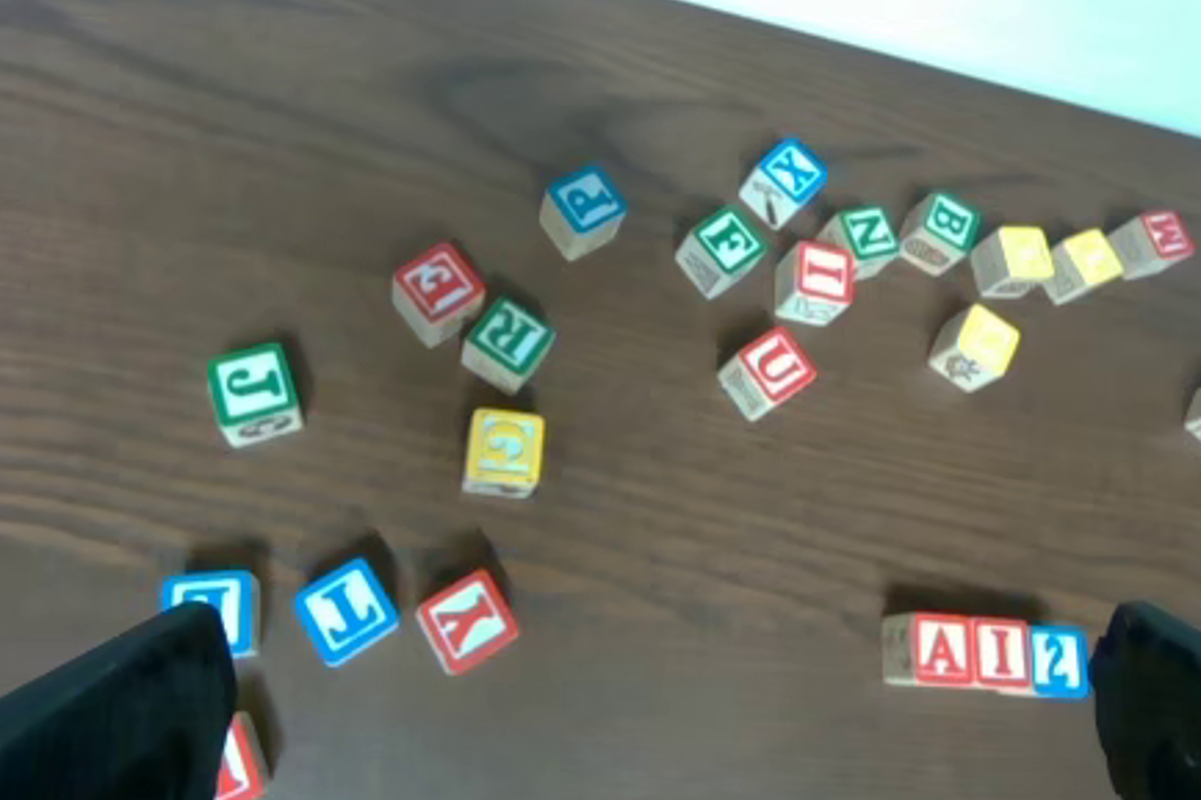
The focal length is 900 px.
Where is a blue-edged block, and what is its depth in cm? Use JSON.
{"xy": [347, 610], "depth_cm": 34.1}
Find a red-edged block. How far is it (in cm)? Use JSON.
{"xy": [997, 632], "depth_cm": 40.9}
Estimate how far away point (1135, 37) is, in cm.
53.4
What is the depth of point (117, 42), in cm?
42.9
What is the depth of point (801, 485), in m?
0.44
